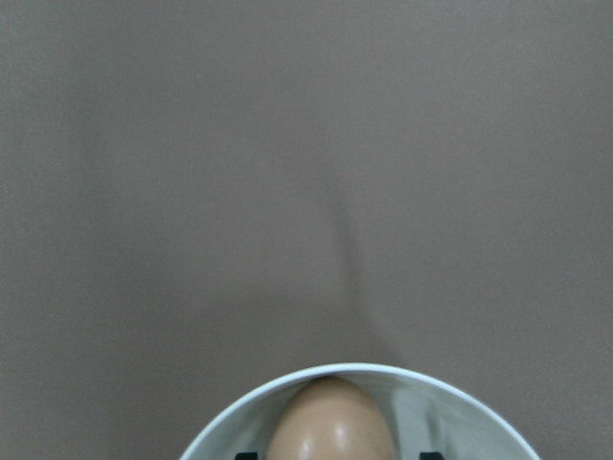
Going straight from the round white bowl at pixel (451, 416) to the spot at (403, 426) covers 0.8 in.
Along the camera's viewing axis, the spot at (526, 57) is 7.3 in out.
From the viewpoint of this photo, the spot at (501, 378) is 6.8 in away.
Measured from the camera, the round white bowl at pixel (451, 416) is 6.1 in away.
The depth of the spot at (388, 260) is 7.0 in.
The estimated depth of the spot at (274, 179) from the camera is 7.2 in.
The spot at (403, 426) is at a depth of 6.5 in.
